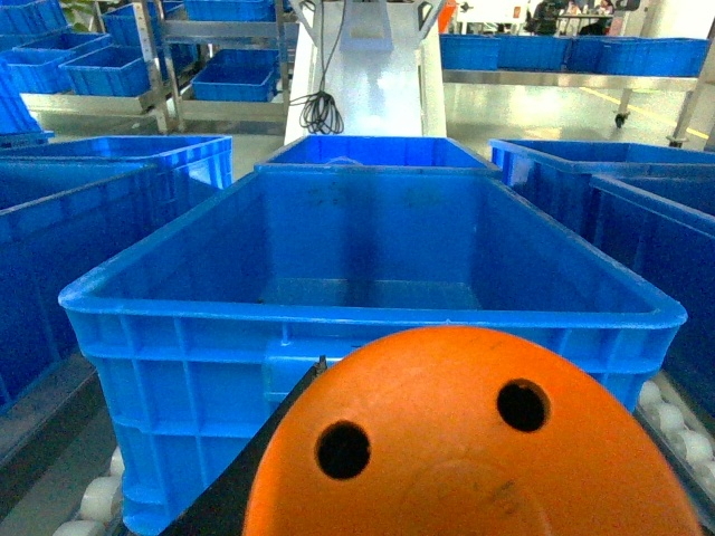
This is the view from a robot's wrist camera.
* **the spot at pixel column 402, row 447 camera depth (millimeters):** 66
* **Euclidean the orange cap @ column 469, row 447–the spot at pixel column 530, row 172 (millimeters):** 808
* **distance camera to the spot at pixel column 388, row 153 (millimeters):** 1051
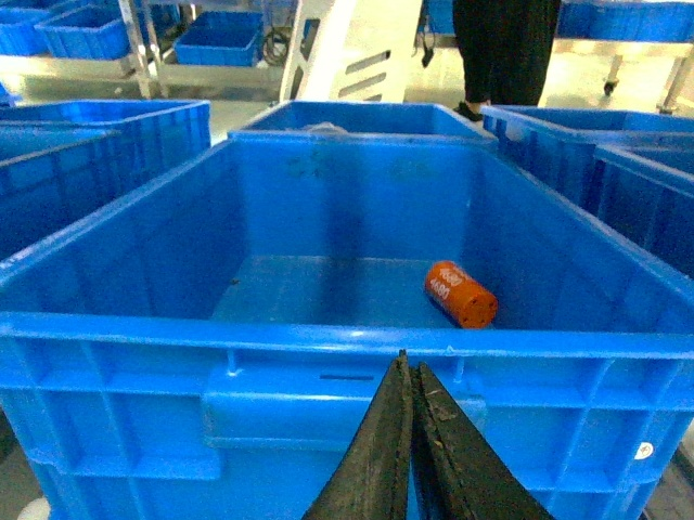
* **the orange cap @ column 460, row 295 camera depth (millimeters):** 439
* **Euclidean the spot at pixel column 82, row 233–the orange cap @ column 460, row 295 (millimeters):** 328
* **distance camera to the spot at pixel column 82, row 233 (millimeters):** 241
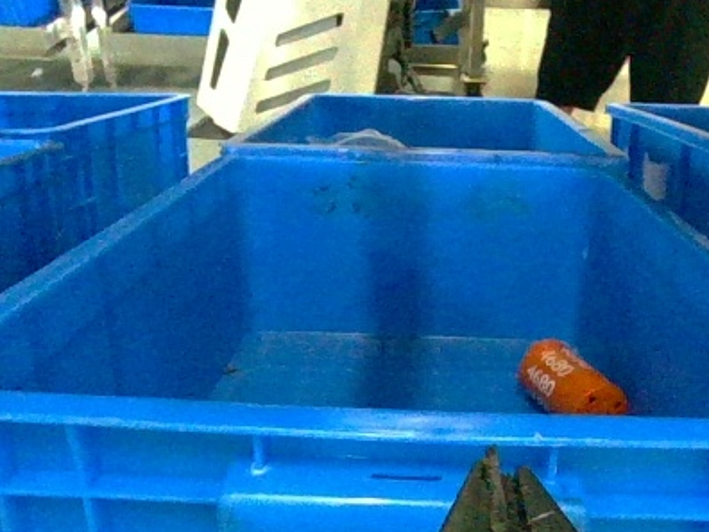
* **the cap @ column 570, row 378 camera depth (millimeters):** 475
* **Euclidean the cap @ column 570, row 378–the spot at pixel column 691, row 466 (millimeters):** 285
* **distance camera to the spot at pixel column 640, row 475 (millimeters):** 197
